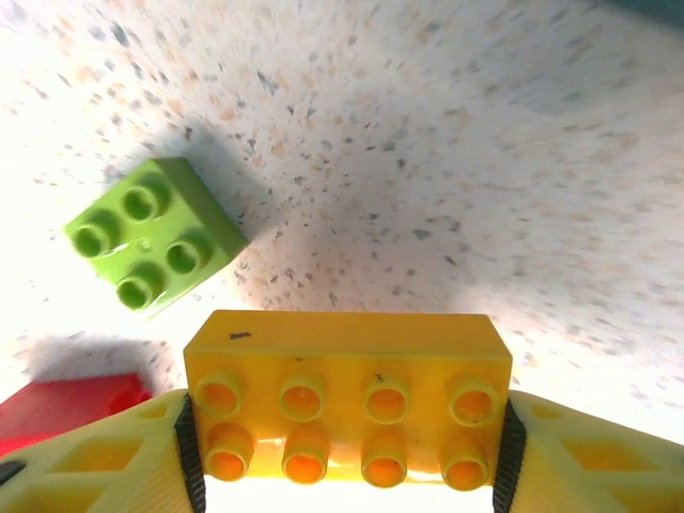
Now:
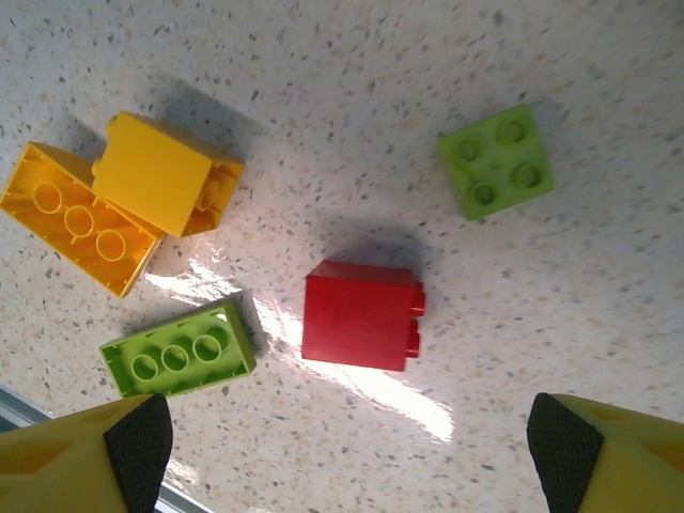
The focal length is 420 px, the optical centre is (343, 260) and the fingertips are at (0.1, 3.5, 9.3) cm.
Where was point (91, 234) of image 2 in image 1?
out of view
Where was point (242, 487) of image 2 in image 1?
out of view
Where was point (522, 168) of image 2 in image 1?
[176, 246]
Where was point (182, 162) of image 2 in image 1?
out of view
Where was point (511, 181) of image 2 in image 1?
[170, 265]
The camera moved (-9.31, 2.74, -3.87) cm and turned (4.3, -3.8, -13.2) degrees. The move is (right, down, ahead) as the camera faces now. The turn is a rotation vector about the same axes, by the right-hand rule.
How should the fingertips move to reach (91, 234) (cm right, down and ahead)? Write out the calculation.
In image 1: out of view, so can't triangulate
Depth ≈ 16.6 cm
Right of the camera ≈ -10.1 cm
Down from the camera ≈ -1.1 cm
Offset = (right, down, depth) − fingertips = (-10.1, -1.1, 16.6) − (0.1, 3.5, 9.3) = (-10.2, -4.6, 7.3) cm
Would the fingertips close on that exact spot? no
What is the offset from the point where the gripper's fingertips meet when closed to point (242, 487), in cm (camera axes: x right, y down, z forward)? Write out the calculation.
In image 1: out of view, so can't triangulate
Depth ≈ 20.4 cm
Right of the camera ≈ -5.0 cm
Down from the camera ≈ 11.2 cm
Offset = (right, down, depth) − fingertips = (-5.0, 11.2, 20.4) − (0.1, 3.5, 9.3) = (-5.1, 7.7, 11.1) cm
Would the fingertips close on that exact spot? no
